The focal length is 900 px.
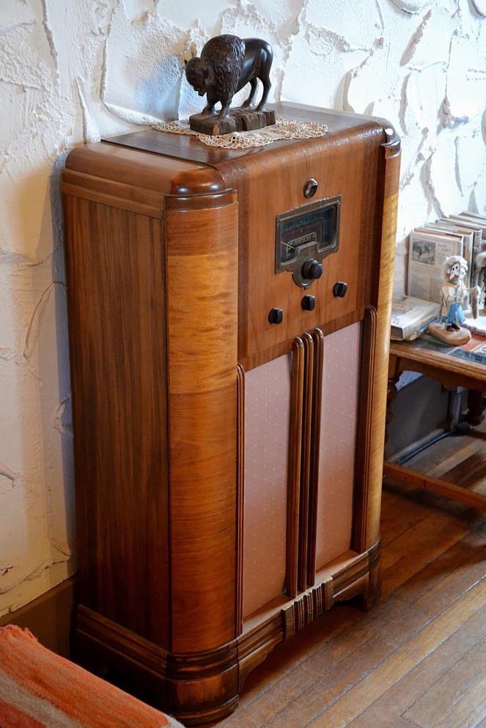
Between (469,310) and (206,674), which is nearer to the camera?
(206,674)

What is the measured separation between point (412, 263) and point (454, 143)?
49cm

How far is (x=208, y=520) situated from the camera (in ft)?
6.48

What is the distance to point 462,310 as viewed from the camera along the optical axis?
2.97m

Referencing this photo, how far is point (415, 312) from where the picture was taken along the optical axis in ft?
9.86

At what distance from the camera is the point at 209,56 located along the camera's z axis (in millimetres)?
1915

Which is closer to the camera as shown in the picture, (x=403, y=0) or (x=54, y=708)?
(x=54, y=708)

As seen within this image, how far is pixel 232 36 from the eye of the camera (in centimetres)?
194

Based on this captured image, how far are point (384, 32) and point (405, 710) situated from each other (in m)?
1.93

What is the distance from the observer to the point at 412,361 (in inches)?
112

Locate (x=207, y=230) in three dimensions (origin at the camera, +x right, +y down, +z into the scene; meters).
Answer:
(-0.07, -0.25, 1.72)

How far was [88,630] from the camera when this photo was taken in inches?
89.3

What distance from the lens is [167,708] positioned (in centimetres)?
211

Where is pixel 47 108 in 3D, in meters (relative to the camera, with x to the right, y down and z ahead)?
(-0.41, -0.54, 1.91)

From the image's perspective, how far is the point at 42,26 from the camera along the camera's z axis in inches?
72.5

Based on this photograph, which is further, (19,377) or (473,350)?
(473,350)

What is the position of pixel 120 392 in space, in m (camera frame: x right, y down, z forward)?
(-0.27, 0.06, 1.96)

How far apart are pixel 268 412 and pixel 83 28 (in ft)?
3.04

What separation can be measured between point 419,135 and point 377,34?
0.45 metres

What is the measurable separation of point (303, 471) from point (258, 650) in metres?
0.45

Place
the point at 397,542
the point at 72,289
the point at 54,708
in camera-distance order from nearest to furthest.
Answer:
the point at 54,708
the point at 72,289
the point at 397,542

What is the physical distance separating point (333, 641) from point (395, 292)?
1267 mm

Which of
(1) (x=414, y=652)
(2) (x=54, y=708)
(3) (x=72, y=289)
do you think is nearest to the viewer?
(2) (x=54, y=708)
